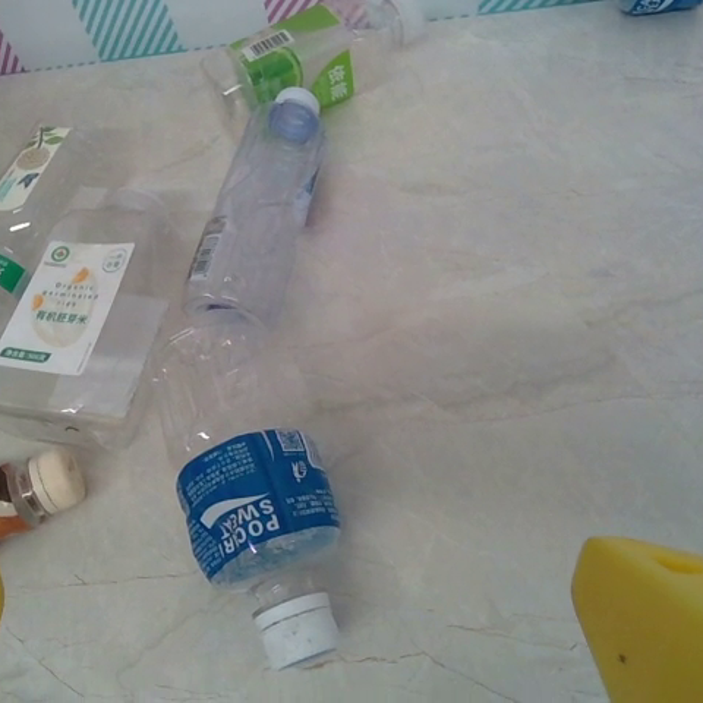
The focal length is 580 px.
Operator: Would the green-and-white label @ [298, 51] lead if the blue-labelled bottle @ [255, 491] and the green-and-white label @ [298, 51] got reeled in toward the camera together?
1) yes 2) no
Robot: 2
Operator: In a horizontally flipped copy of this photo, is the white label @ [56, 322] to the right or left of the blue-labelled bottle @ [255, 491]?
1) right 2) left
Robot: 1
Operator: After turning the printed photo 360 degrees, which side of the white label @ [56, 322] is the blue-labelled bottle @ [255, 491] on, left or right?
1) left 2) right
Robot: 2
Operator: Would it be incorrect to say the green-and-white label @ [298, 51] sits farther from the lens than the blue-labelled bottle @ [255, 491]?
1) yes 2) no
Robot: 2
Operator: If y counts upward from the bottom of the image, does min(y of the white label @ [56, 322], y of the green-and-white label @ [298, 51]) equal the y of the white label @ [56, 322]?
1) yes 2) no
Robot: 1
